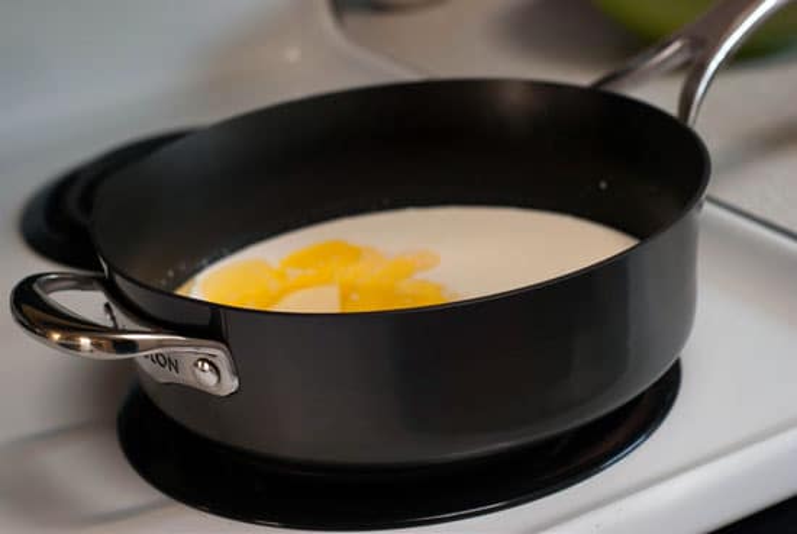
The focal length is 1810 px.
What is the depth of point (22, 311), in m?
0.77
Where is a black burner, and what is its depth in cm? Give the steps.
Position in the image: (374, 489)
Opposite edges: (148, 481), (661, 420)
Size in the image = sqrt((661 - 148)**2 + (481 - 420)**2) = 517 px
Actual size ~ 23.0 cm
Distance = focal length * actual size / size in the image = 1810 * 23.0 / 517 = 80.5 cm
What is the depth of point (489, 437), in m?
0.76
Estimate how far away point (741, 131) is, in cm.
107.0
